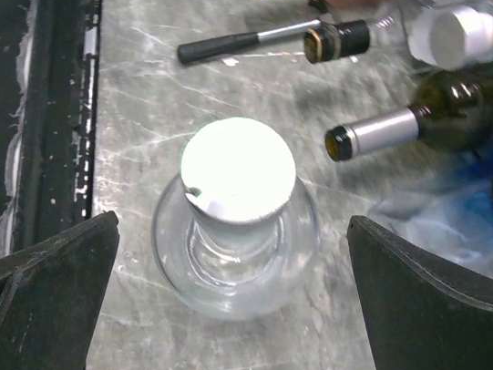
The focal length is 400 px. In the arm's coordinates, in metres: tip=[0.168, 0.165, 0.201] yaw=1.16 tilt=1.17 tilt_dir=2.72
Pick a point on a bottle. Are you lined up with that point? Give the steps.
Bottle: at (234, 218)
Spot straight below the gripper: (230, 225)
Error right in the picture: about 0.001 m
Error up in the picture: about -0.006 m
Picture right, in the arm's axes = (cos(yaw), sin(yaw)) = (cos(1.16), sin(1.16)) = (0.399, 0.917)
Picture up, in the arm's axes = (-sin(yaw), cos(yaw)) = (-0.917, 0.399)
Move = error right * picture right + error up * picture up = 0.001 * (0.399, 0.917) + (-0.006) * (-0.917, 0.399) = (0.006, -0.001) m
Target = tip + move = (0.168, 0.165) + (0.006, -0.001) = (0.174, 0.164) m
Distance to move = sqrt(0.006^2 + (-0.001)^2) = 0.006 m
Lined up (within 0.02 m)? 0.006 < 0.02, so yes
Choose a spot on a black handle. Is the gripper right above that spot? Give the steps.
Black handle: at (194, 52)
Spot straight below the gripper: (230, 225)
Error right in the picture: about -0.039 m
Error up in the picture: about 0.203 m
Picture right, in the arm's axes = (cos(yaw), sin(yaw)) = (cos(1.16), sin(1.16)) = (0.399, 0.917)
Picture up, in the arm's axes = (-sin(yaw), cos(yaw)) = (-0.917, 0.399)
Move = error right * picture right + error up * picture up = -0.039 * (0.399, 0.917) + 0.203 * (-0.917, 0.399) = (-0.202, 0.045) m
Target = tip + move = (0.168, 0.165) + (-0.202, 0.045) = (-0.034, 0.210) m
Distance to move = sqrt((-0.202)^2 + 0.045^2) = 0.207 m
Lined up (within 0.02 m)? 0.207 >= 0.02, so no
